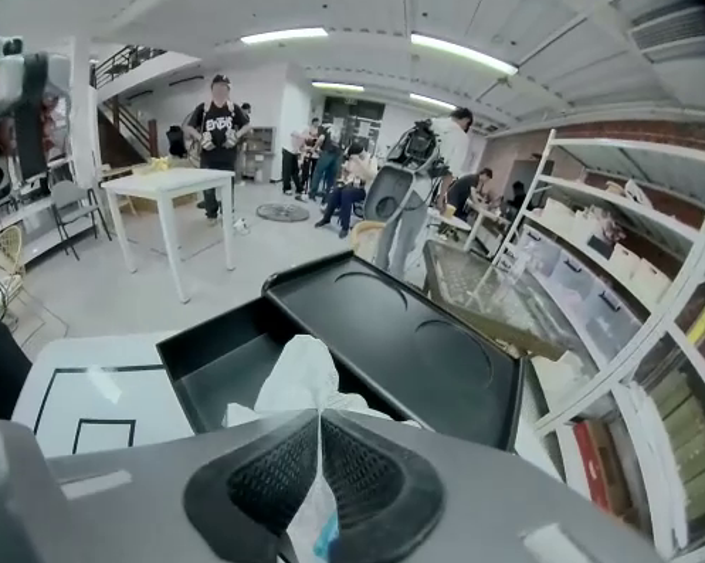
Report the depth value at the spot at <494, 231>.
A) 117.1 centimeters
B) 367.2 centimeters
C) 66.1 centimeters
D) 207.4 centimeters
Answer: B
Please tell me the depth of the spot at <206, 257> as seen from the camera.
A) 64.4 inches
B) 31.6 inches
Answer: A
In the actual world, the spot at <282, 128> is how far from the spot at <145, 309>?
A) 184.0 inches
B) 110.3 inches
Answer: A
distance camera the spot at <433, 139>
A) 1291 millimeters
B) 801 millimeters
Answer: A
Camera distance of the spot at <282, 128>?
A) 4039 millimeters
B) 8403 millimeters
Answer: A
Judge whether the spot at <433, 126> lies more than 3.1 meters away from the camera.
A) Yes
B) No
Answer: B
